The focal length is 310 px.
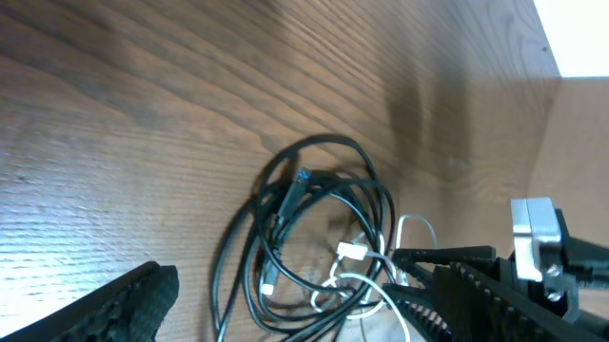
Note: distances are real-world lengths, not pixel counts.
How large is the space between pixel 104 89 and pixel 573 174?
941 mm

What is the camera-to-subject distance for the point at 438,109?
0.375 meters

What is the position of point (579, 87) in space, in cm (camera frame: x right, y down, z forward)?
(66.4, -20.4, 74.6)

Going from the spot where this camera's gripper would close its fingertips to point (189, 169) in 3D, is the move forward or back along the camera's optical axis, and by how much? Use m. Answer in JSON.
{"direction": "forward", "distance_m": 0.087}

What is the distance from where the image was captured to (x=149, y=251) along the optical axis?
177mm

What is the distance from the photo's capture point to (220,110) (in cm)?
18.8

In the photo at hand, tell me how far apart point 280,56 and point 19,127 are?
142mm

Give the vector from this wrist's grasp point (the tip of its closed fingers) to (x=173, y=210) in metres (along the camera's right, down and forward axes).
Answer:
(-0.078, -0.011, 0.087)

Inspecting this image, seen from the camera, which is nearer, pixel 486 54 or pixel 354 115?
pixel 354 115

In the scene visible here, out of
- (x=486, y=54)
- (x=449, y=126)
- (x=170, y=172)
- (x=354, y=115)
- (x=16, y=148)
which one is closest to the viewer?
(x=16, y=148)

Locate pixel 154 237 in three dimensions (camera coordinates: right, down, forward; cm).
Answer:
(-8.8, 3.8, 17.7)

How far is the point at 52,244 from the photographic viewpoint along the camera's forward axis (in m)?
0.146

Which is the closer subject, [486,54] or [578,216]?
[486,54]

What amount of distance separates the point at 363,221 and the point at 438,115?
0.182m

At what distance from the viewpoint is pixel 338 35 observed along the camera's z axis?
239 mm

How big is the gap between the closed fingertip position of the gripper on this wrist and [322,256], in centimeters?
19.6

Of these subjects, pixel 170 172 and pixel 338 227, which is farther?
pixel 338 227

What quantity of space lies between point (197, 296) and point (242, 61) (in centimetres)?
15.6

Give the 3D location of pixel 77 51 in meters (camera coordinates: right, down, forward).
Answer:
(-0.102, -0.053, 0.136)

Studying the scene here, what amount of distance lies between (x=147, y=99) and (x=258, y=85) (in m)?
0.069

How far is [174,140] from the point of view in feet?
0.568

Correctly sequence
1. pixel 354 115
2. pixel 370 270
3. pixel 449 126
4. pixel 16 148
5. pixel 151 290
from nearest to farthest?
1. pixel 151 290
2. pixel 16 148
3. pixel 354 115
4. pixel 370 270
5. pixel 449 126

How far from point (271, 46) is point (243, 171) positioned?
0.278ft

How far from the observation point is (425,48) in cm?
32.7

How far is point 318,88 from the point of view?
237mm

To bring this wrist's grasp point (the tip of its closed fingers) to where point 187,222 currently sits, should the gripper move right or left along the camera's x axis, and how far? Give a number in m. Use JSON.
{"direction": "left", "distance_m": 0.072}

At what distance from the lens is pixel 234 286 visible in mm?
224
